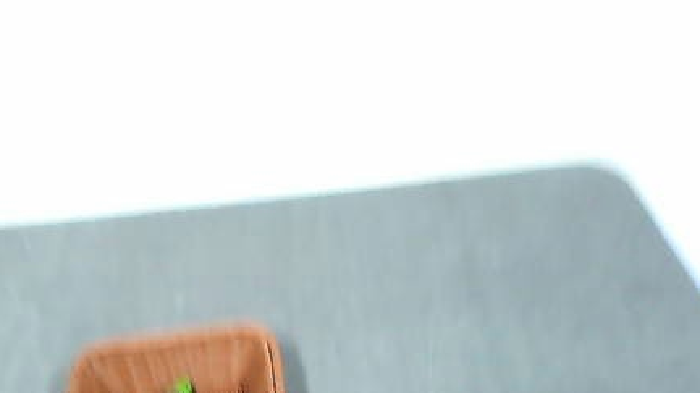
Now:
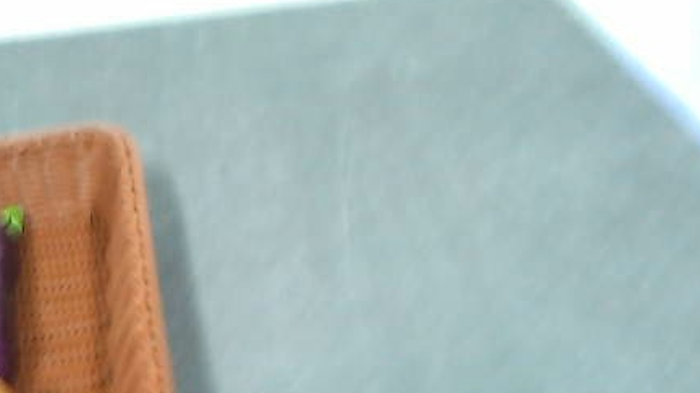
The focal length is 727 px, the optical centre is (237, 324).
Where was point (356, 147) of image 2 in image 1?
[445, 333]
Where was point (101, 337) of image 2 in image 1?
out of view
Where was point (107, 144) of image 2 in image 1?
[251, 337]
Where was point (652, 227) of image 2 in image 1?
out of view
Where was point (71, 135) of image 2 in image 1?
[230, 333]
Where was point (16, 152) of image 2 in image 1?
[189, 343]
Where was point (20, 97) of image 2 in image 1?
[181, 267]
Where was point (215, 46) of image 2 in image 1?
[334, 223]
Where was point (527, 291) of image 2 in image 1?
out of view
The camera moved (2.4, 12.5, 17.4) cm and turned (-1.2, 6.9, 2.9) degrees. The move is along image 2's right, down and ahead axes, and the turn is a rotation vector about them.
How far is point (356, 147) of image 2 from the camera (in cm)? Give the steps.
Match in image 1: (445, 333)
Lens distortion: small
Without the rotation = (445, 333) rotated by (1.2, -6.9, -2.9) degrees = (353, 310)
Disparity in y = 310 - 147 = 163 px
Pixels from centre = 310 - 324 = -14 px
Depth = (focal length * move down - pixels from centre * move ahead) / disparity = (727 * 12.5 - (-14) * 17.4) / 163 = (9087.5 - (-243.6)) / 163 = 9331.1 / 163 = 57.2 cm
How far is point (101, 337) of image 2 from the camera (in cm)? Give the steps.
Match in image 1: out of view, so can't triangulate
Estimated depth ≈ 44.6 cm
